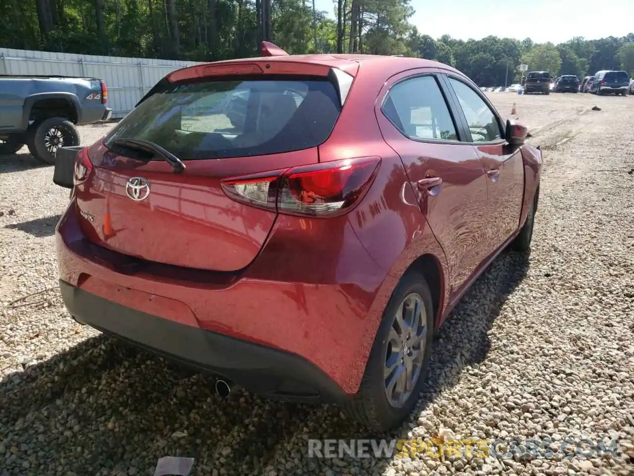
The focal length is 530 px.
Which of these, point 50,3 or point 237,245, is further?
point 50,3

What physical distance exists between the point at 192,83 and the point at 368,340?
157 centimetres

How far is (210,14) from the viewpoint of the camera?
127 feet

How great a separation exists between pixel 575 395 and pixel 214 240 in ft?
6.87

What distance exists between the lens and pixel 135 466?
2.31m

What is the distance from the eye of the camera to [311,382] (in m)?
2.05

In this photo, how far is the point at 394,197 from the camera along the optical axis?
220cm

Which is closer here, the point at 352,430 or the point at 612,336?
the point at 352,430

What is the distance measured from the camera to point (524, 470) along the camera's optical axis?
232cm

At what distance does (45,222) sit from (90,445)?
164 inches

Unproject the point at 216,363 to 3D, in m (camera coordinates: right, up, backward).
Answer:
(-0.39, -0.49, -2.08)

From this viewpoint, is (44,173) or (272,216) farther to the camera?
(44,173)

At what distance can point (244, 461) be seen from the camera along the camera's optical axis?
2318 millimetres

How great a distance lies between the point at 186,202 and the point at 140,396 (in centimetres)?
122

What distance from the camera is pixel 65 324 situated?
3.48 metres

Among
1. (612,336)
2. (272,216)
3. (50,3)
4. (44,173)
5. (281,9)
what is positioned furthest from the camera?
(281,9)

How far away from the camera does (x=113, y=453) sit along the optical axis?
2.39 metres

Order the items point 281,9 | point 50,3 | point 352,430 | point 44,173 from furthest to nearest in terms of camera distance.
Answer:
point 281,9, point 50,3, point 44,173, point 352,430

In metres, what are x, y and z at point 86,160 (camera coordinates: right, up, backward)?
(-1.11, 0.37, -2.56)

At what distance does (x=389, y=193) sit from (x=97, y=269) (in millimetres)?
1307

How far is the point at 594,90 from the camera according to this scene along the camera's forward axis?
41812 millimetres

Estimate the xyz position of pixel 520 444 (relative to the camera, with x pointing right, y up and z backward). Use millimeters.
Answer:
(945, -954, -2473)

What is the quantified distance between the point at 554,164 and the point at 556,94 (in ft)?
117
